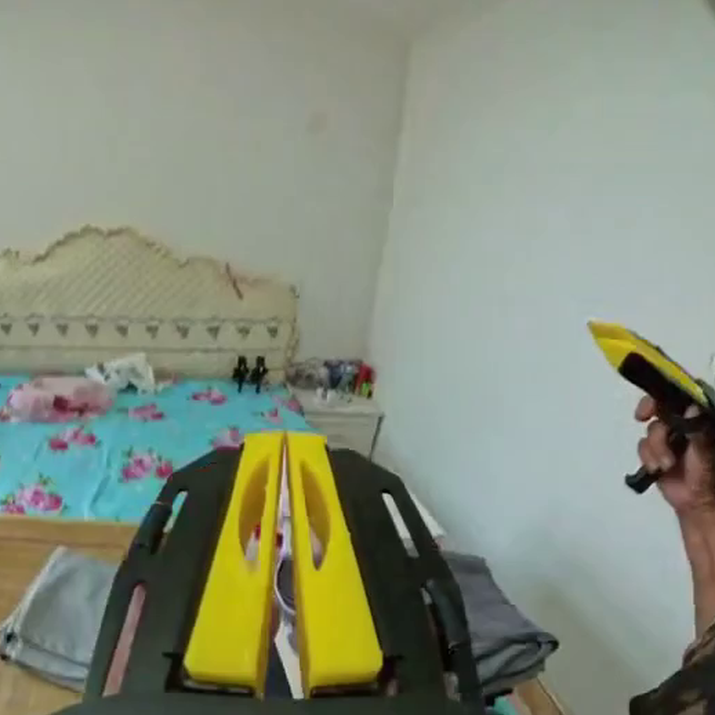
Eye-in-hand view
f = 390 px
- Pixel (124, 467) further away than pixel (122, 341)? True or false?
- false
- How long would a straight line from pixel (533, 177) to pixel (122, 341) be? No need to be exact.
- 2.4 meters
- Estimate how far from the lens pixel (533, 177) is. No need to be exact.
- 1.6 meters
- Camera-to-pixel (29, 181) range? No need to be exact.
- 1.8 meters
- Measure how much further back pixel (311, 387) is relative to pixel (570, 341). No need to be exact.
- 1.2 meters
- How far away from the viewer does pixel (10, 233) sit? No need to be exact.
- 1.8 meters
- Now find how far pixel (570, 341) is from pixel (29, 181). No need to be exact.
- 3.1 meters
